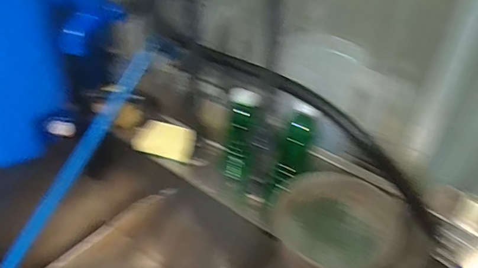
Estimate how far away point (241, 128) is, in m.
0.753
